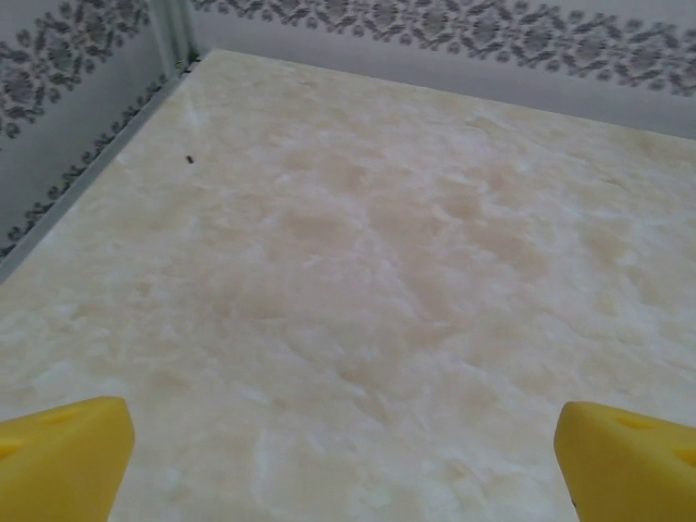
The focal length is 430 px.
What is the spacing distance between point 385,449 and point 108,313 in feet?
0.74

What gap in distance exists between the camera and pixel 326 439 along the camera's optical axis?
0.911ft

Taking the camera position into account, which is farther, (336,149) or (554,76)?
(554,76)

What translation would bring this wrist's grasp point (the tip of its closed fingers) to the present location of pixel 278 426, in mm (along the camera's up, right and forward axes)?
(-73, -42, 188)

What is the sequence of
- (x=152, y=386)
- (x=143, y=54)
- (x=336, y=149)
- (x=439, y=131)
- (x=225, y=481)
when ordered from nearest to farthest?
(x=225, y=481) < (x=152, y=386) < (x=336, y=149) < (x=439, y=131) < (x=143, y=54)

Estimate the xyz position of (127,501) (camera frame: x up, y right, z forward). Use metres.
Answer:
(-0.141, -0.126, 0.251)

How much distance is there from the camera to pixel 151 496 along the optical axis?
0.831ft

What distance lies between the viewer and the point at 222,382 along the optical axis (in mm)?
297

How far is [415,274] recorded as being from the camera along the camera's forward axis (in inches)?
14.13

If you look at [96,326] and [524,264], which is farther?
[524,264]

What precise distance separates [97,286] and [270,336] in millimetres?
146

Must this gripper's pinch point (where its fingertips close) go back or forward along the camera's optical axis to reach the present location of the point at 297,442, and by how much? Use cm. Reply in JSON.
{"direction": "forward", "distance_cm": 18.2}

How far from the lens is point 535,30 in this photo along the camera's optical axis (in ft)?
1.55

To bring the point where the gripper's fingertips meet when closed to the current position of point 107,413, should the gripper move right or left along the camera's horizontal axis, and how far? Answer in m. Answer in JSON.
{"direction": "left", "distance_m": 0.047}

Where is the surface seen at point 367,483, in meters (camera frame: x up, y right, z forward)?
(-0.136, 0.016, 0.264)

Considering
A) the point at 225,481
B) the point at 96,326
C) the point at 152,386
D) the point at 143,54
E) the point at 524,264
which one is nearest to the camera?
the point at 225,481

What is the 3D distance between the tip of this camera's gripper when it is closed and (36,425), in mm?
58

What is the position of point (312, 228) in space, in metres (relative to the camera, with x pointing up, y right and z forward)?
(0.032, -0.025, 0.382)

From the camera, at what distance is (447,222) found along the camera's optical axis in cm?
39.5

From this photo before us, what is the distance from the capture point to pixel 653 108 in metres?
0.50

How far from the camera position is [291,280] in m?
0.35

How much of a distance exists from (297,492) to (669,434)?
0.757 ft

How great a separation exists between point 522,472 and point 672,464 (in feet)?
0.79

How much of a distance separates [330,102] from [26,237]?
13.37 inches

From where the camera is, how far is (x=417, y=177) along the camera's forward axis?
1.407 feet

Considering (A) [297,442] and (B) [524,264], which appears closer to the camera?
(A) [297,442]

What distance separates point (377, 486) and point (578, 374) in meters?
0.17
